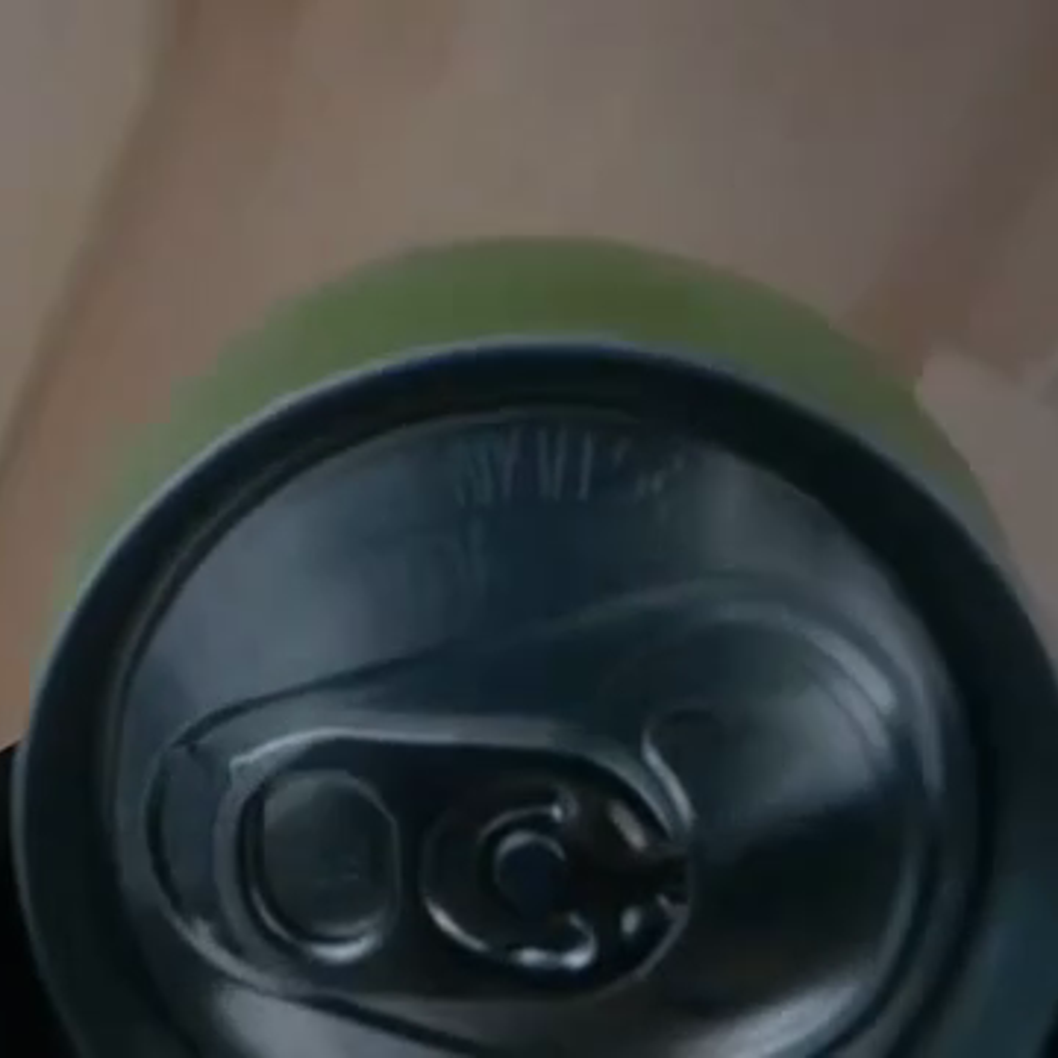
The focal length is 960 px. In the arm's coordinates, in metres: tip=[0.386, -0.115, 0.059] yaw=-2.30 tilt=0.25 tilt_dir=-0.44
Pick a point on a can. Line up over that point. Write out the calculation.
Can: pixel (553, 750)
Where the gripper would land: (499, 703)
Offset right in the picture ≈ 0.003 m
Offset up in the picture ≈ 0.012 m (measured parallel to the ground, though from here the point appears below the landing spot)
Picture right, in the arm's axes = (cos(yaw), sin(yaw)) = (cos(-2.30), sin(-2.30)) = (-0.666, -0.746)
Picture up, in the arm's axes = (-sin(yaw), cos(yaw)) = (0.746, -0.666)
Move = offset right × picture right + offset up × picture up = 0.003 × (-0.666, -0.746) + 0.012 × (0.746, -0.666) = (0.007, -0.010) m
New position = tip + move = (0.386, -0.115) + (0.007, -0.010) = (0.393, -0.125) m
Length of the move = √(0.007² + (-0.010)²) = 0.012 m
Lined up before moving (within 0.02 m)? 0.012 < 0.02, so yes
